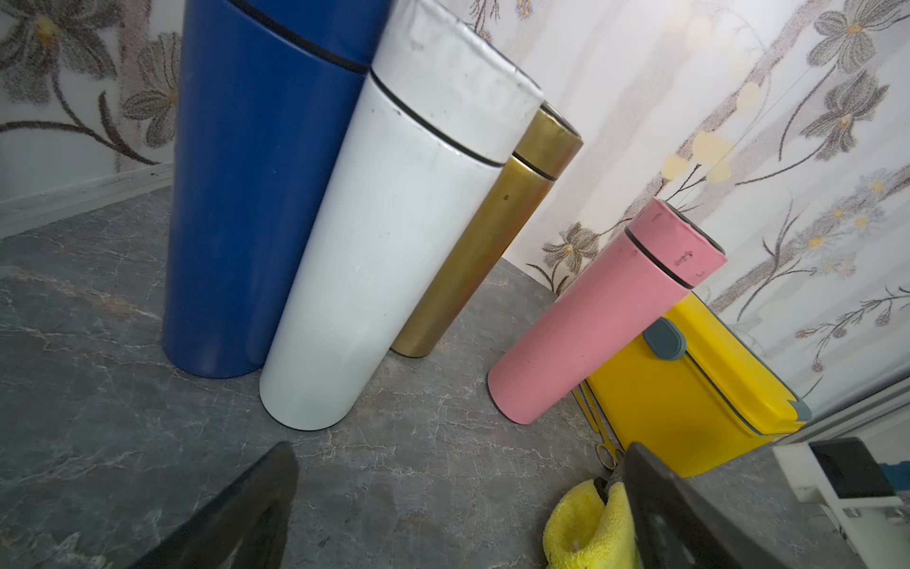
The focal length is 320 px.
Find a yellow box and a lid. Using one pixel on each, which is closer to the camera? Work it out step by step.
Yellow box: pixel (703, 406), depth: about 31.8 cm
Lid: pixel (443, 72), depth: about 9.9 cm
Comparison: 9.9 < 31.8
Answer: lid
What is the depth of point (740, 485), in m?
0.46
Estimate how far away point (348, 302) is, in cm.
14.7
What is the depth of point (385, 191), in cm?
11.9
